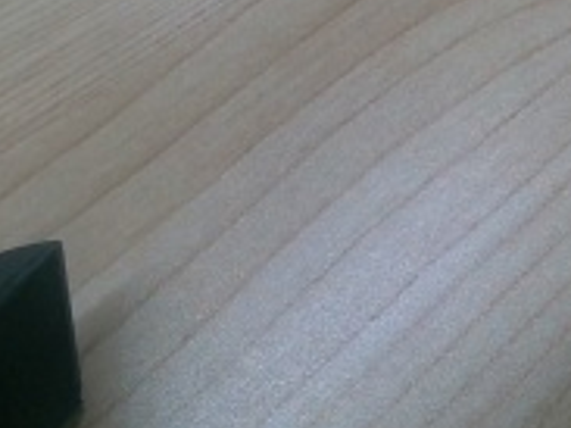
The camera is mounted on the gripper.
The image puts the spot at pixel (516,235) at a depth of 10.4 cm.
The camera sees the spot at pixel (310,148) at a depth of 11.4 cm.
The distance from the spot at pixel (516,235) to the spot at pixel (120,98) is 7.1 cm.
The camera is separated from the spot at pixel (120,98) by 12.1 cm.
